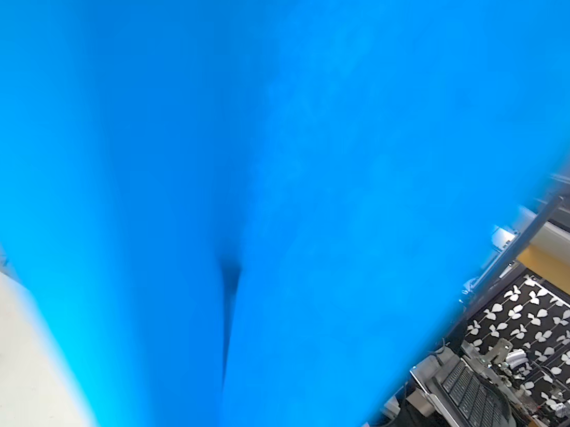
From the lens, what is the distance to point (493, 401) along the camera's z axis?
0.79 m

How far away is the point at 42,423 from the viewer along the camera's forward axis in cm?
46.4

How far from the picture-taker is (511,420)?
2.714 feet

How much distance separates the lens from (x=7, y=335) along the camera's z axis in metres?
0.52
